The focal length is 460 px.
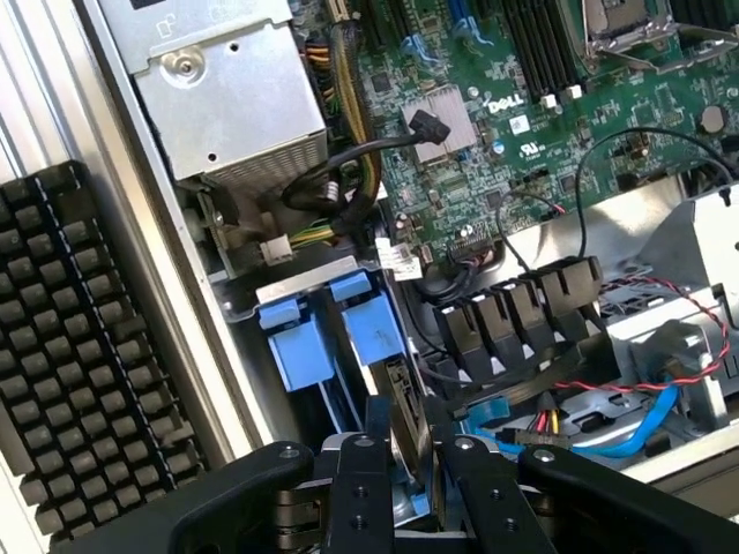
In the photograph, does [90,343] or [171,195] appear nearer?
[171,195]

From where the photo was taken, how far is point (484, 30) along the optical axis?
329 millimetres

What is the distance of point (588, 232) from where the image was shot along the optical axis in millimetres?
361

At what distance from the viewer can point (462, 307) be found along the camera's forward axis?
272 mm

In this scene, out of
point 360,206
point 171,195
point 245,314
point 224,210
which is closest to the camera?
point 171,195

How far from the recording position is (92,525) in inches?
12.67

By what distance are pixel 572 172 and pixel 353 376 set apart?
0.238m

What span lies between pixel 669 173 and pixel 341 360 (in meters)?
0.303

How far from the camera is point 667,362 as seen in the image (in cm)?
23.7

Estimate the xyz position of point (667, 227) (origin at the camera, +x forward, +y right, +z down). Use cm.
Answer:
(29.1, 19.4, -3.5)

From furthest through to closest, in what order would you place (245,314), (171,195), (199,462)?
1. (199,462)
2. (245,314)
3. (171,195)

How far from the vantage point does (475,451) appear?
10.5 cm

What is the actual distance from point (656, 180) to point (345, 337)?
0.289 m

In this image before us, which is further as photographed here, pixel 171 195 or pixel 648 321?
pixel 648 321

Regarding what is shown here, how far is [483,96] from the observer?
0.333 metres

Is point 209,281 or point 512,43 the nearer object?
point 209,281

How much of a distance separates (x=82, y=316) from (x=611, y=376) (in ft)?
1.121

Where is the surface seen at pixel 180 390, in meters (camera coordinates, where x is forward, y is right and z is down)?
(0.340, -0.142, 0.082)

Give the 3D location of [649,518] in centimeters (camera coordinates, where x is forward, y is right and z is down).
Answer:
(8.1, 5.0, 4.3)

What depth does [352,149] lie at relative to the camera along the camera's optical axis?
0.801ft

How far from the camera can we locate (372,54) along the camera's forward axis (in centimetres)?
32.2

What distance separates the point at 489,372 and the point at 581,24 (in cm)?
26.8

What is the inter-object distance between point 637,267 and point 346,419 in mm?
259
